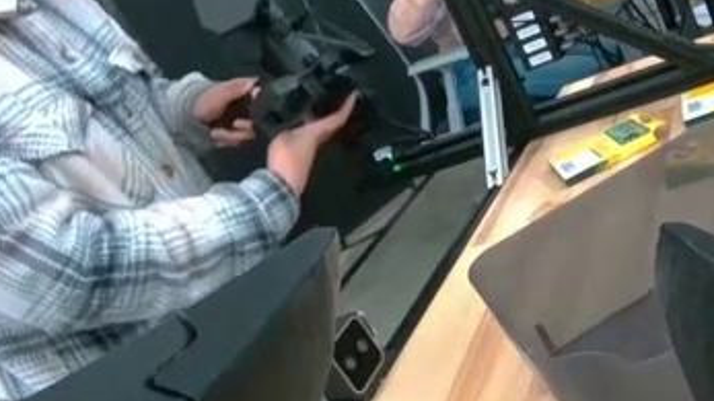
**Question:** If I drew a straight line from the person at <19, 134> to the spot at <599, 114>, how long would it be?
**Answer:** 0.594m

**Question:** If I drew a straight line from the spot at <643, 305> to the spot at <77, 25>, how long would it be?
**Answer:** 0.725m

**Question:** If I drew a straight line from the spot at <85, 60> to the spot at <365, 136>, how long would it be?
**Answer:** 0.332m

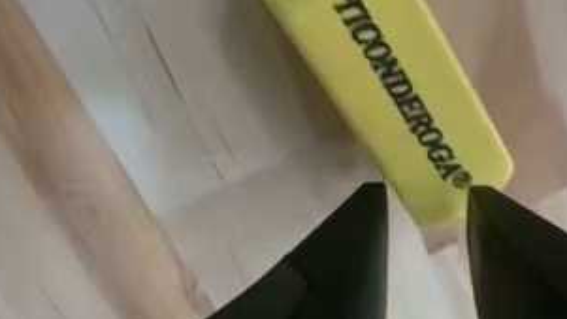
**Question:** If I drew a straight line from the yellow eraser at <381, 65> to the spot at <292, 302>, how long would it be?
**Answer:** 0.045m

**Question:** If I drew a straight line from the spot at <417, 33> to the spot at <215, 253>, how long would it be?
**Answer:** 0.061m

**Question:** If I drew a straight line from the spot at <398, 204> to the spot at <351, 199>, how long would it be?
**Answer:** 0.032m

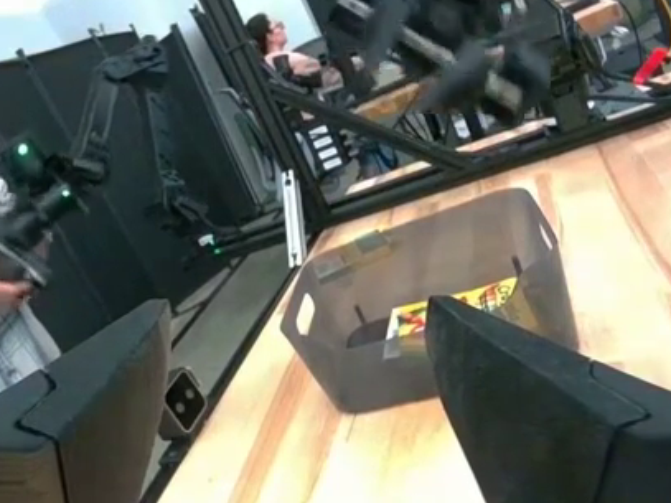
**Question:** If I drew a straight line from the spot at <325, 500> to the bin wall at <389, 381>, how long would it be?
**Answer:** 0.087m

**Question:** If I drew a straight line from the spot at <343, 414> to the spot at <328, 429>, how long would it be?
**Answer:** 0.017m

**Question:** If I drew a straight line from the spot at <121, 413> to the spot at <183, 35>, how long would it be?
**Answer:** 3.746m

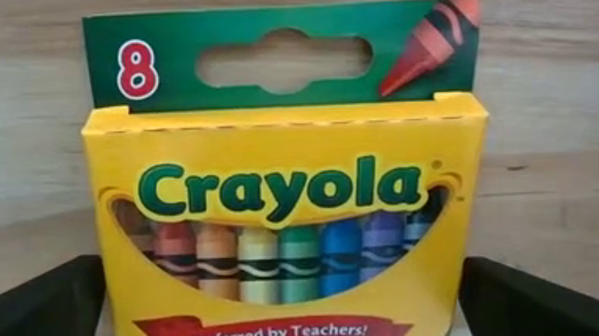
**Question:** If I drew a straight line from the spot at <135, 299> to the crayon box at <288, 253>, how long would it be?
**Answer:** 0.031m

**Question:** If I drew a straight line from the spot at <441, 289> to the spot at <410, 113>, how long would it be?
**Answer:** 0.036m

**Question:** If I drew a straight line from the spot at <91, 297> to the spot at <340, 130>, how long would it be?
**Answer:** 0.058m

